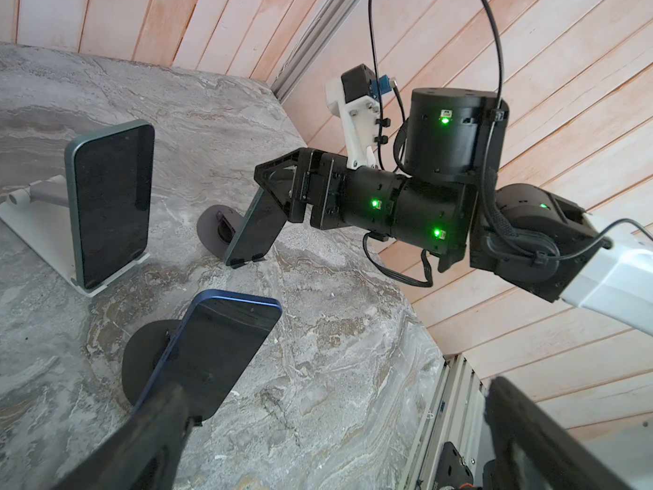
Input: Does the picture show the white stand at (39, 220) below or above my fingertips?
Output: Above
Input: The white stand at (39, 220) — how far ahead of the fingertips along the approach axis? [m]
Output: Approx. 0.209 m
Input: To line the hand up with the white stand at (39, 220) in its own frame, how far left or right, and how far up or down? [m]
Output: Left 0.278 m and down 0.049 m
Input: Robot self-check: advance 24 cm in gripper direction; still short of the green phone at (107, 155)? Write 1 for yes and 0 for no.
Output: 0
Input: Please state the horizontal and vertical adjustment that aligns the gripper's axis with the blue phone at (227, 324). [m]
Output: Left 0.079 m and down 0.087 m
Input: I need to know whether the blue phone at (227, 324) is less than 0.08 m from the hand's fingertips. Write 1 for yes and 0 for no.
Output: 0
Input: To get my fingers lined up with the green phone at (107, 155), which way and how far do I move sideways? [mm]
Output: Left 168 mm
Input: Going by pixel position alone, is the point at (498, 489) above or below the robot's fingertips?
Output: Below
